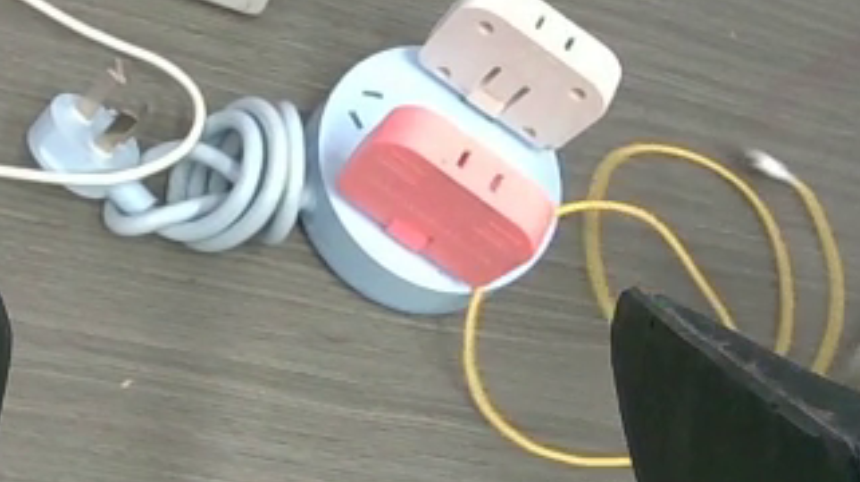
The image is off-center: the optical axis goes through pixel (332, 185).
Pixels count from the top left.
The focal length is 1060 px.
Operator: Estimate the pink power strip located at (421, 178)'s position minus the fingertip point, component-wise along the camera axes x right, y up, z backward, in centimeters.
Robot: 3.2, 2.0, -18.4
